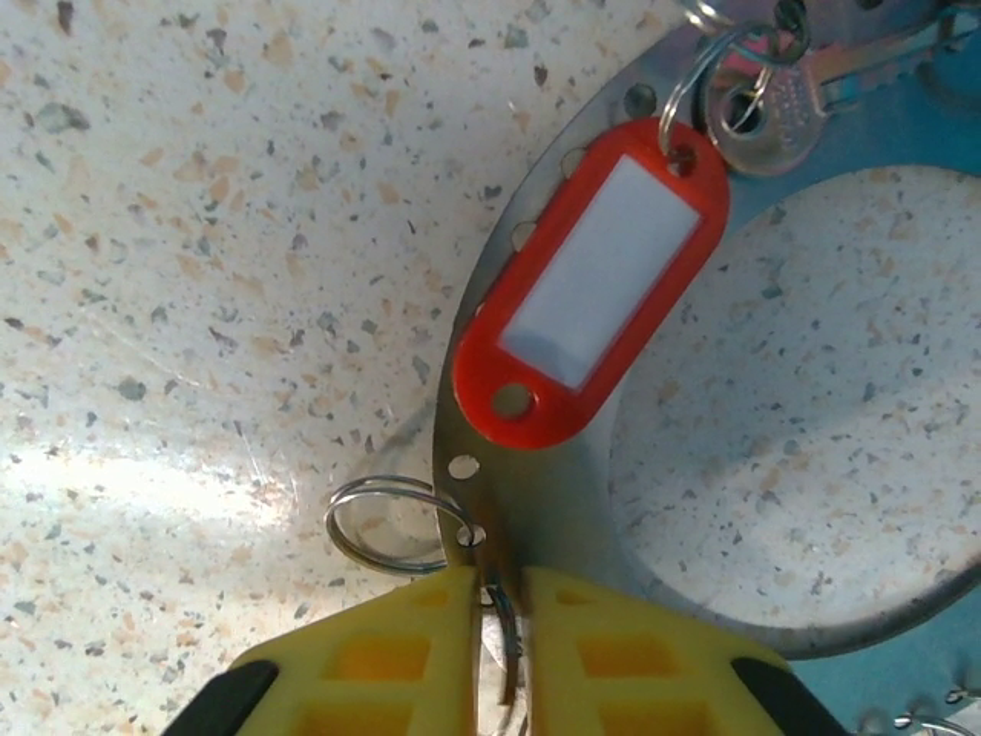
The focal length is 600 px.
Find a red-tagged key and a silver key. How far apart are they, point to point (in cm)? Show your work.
Red-tagged key: at (629, 230), depth ≈ 8.0 cm
Silver key: at (805, 92), depth ≈ 8.4 cm
Offset in the image plane ≈ 3.3 cm
Depth offset = 8.4 - 8.0 = 0.4 cm
Distance = sqrt(offset in the image plane^2 + depth offset^2) = sqrt(3.3^2 + 0.4^2) = 3.3 cm
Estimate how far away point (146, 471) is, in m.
0.09
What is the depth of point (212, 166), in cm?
8.0
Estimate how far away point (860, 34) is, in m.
0.08
